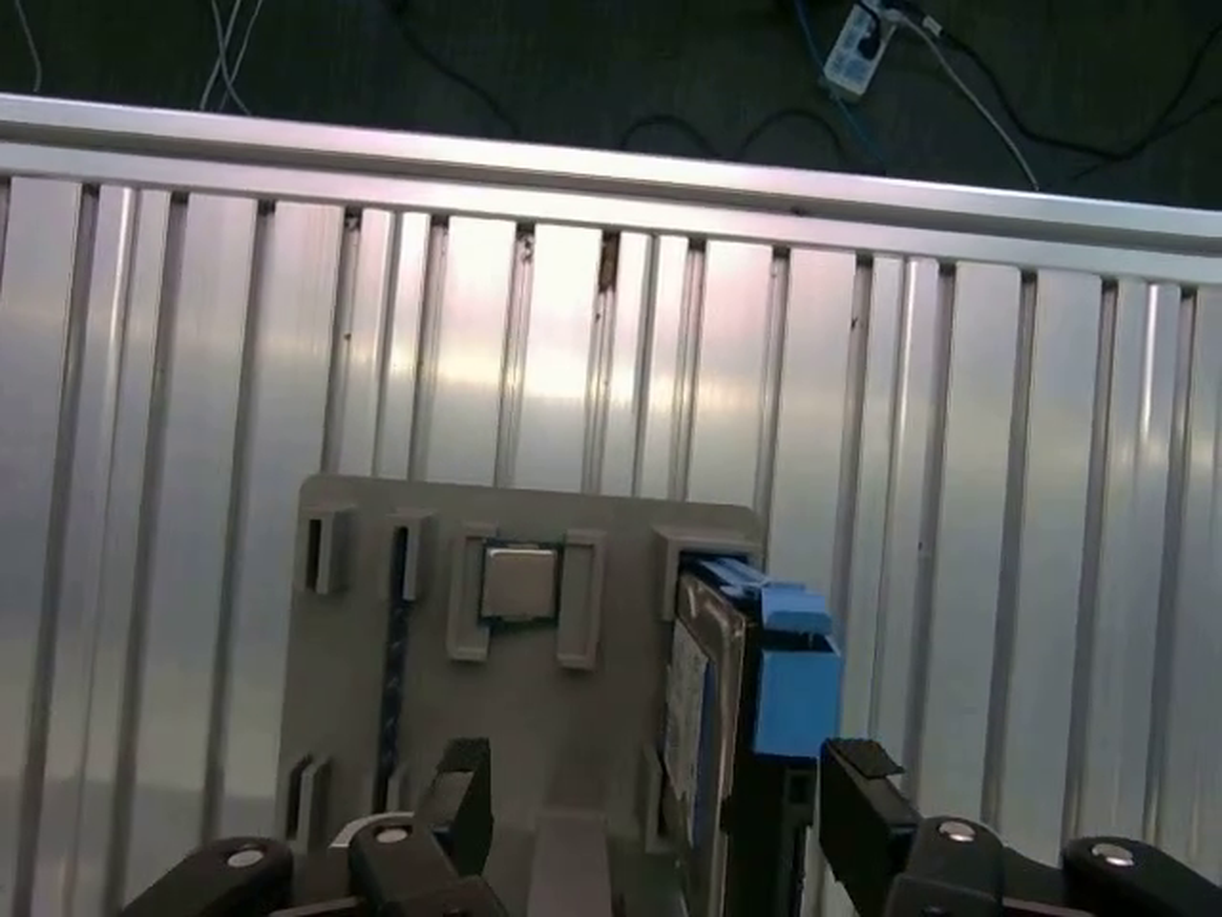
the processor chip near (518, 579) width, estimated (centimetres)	3.1
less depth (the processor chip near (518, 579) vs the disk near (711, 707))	disk
